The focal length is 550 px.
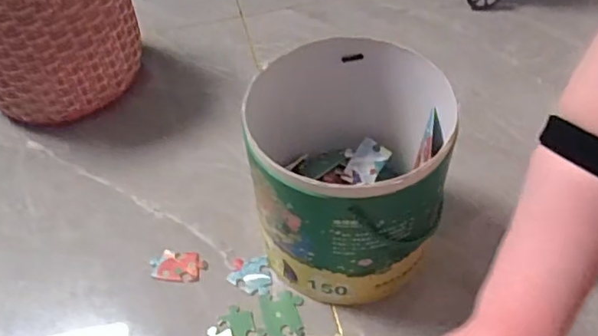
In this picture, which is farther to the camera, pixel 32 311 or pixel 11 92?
pixel 11 92

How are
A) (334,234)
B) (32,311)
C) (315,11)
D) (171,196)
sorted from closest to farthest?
(334,234), (32,311), (171,196), (315,11)

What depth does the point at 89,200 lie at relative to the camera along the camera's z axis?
0.632m

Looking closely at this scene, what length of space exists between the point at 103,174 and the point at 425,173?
16.03 inches

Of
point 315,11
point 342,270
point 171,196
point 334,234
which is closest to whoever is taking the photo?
point 334,234

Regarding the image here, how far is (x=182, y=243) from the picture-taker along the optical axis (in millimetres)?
589

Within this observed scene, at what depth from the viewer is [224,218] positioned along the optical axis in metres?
0.607

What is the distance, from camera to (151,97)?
29.03 inches

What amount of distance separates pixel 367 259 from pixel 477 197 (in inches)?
7.83

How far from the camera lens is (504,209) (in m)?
0.593

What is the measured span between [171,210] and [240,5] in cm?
39.4

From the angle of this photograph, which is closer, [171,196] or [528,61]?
[171,196]

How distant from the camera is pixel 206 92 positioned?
0.739m

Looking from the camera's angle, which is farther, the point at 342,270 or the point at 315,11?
the point at 315,11

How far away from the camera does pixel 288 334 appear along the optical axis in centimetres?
51.9

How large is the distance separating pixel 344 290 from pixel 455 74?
0.377m

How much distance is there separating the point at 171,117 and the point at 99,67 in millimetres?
106

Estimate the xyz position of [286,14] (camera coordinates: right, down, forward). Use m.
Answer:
(-0.019, -0.235, 0.841)

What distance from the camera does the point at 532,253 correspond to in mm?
328

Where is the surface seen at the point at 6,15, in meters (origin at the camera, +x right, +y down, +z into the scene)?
(-0.300, -0.156, 0.566)

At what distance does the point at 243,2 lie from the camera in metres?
0.864

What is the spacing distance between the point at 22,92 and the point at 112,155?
0.125 m

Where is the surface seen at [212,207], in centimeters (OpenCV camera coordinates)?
(-9.7, 4.4, 61.7)
